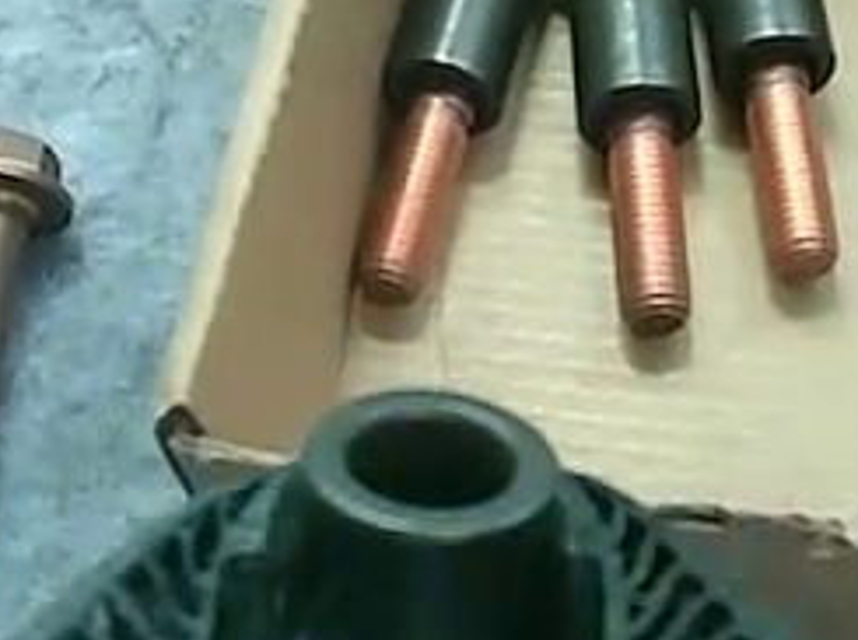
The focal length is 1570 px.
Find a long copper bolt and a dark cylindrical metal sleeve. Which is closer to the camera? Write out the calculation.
Long copper bolt: pixel (411, 208), depth: about 22.0 cm
Dark cylindrical metal sleeve: pixel (418, 522), depth: about 10.4 cm
Compare the depths: 10.4 < 22.0
Closer to the camera: dark cylindrical metal sleeve
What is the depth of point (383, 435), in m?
0.114
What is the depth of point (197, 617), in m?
0.103
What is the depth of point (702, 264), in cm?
22.4
